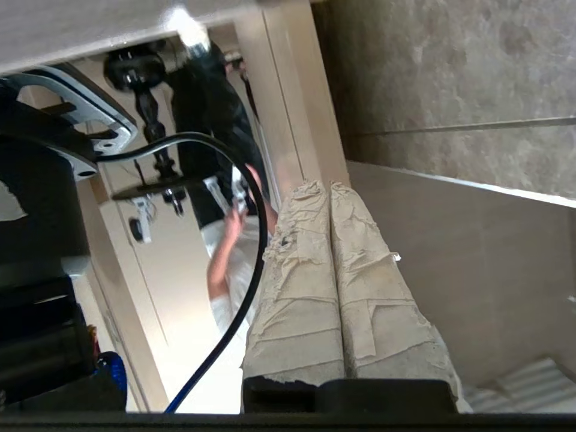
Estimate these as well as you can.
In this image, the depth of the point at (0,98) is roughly 0.198 metres.
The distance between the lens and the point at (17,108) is 0.203 metres.
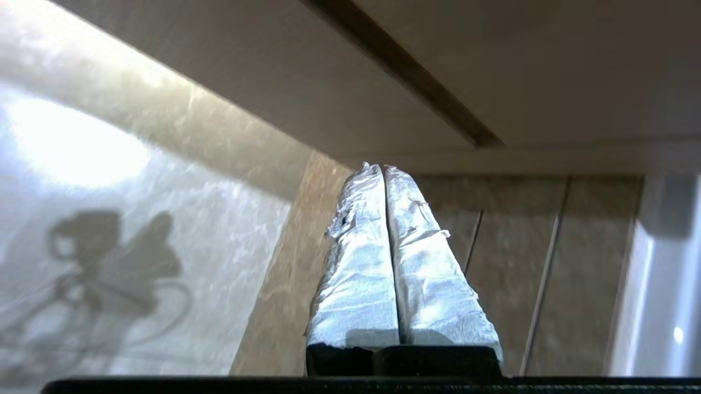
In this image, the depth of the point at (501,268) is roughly 0.362 metres.
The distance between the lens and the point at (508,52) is 0.204 metres.
